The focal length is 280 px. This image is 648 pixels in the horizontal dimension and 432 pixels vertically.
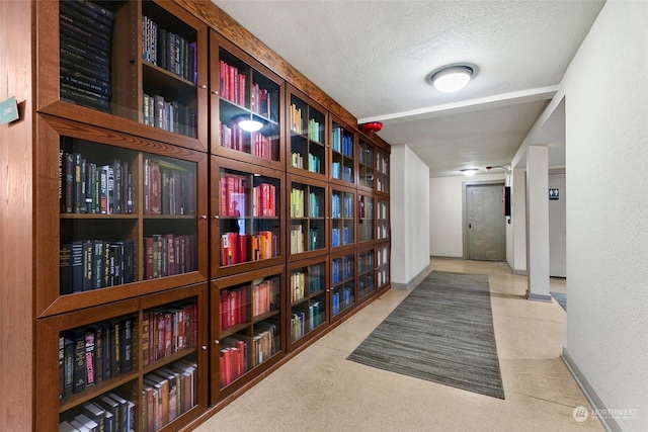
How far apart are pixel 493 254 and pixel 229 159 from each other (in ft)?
26.4

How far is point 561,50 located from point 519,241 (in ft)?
15.1

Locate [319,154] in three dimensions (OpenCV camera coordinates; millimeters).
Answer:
(-47, -643, 2953)

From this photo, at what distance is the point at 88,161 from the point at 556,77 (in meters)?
3.48

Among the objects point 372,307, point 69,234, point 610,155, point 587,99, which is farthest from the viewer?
point 372,307

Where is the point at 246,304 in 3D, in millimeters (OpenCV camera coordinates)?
(-561, 637, 2053)

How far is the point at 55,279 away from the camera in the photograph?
3.65 feet

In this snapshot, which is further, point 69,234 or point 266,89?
point 266,89

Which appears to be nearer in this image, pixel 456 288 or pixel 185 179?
pixel 185 179

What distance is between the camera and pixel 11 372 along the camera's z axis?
113cm

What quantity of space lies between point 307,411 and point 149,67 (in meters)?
2.19

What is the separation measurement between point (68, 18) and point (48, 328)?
1.26m

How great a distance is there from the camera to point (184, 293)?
5.21ft

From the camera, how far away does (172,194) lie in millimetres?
1591

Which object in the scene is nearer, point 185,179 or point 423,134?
point 185,179

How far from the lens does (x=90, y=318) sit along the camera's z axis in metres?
1.21

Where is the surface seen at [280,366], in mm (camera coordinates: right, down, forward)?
(-348, 1222, 2297)

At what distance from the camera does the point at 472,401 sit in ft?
6.17

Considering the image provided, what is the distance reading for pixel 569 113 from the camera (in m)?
2.29

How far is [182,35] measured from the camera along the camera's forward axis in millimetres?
1643

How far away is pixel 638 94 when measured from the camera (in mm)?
1339

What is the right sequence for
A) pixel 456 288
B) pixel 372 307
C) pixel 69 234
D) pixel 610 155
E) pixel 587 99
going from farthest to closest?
pixel 456 288
pixel 372 307
pixel 587 99
pixel 610 155
pixel 69 234

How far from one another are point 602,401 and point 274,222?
2392 millimetres
